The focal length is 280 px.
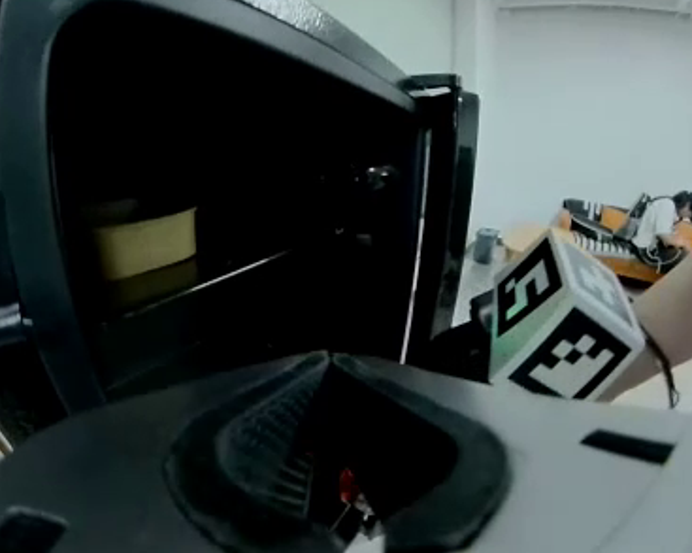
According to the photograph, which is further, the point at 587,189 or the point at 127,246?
the point at 587,189

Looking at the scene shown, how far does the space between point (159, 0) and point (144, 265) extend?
0.691 feet

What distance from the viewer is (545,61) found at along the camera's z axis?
82.91 inches

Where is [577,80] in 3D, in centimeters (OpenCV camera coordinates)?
(244.0, -184.3, 202.5)

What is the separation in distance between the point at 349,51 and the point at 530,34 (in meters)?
3.627

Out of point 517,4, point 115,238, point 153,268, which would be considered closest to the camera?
point 115,238

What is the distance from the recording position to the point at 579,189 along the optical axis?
246.0 centimetres

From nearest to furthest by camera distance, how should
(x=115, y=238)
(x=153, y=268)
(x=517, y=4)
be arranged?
(x=115, y=238) → (x=153, y=268) → (x=517, y=4)

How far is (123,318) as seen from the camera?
160 mm

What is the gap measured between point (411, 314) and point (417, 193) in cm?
16.3

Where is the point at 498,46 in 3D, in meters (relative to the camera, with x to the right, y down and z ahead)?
(1.710, -2.353, 2.227)

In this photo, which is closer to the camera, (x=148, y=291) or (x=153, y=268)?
(x=148, y=291)

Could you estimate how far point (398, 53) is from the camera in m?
1.340

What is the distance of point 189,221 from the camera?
235mm

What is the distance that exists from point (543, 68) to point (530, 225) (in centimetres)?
174.7

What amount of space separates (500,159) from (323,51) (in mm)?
3367

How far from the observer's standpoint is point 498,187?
289.8cm

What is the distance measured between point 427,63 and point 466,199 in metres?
1.942

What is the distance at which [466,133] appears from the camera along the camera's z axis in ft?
0.946

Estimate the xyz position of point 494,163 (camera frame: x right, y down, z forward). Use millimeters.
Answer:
(1683, -1192, 2812)

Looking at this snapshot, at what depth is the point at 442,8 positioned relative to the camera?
1577 mm

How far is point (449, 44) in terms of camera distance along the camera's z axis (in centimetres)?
181.1

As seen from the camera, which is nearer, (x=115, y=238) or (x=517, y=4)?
(x=115, y=238)
